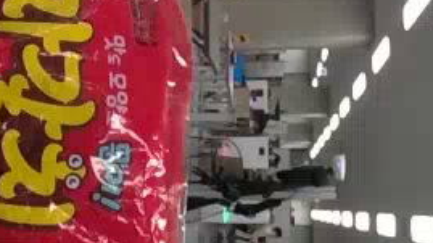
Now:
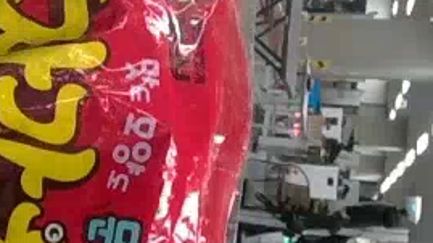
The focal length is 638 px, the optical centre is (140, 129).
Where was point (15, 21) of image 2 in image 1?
[29, 5]
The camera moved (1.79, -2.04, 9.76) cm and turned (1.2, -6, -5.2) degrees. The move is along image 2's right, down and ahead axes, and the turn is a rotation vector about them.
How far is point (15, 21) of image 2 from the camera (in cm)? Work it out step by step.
In image 1: (29, 5)
Lens distortion: small
Corrected for the turn = (29, 5) rotated by (-1.2, 6, 5.2) degrees = (108, 14)
Disparity in x = 108 - 15 = 93 px
Pixels from centre = 108 - 140 = -32 px
Depth = (focal length * move right - pixels from centre * move ahead) / disparity = (638 * 1.79 - (-32) * 9.76) / 93 = (1142.02 - (-312.32)) / 93 = 1454.34 / 93 = 15.6 cm
